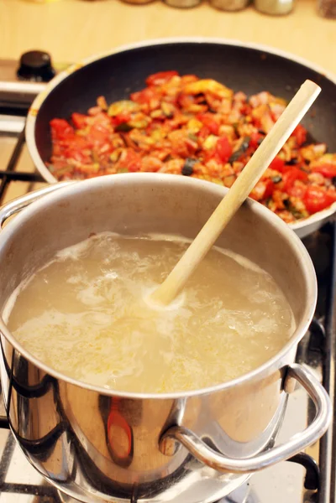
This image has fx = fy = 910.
[INFO] deeper object, the pot handle at (270, 453) vs the stove knob: stove knob
[INFO] deeper object, the wooden spoon vs the red tomato piece at (160, 77): red tomato piece
[INFO] grip width for the stove knob (centimeters): 3.8
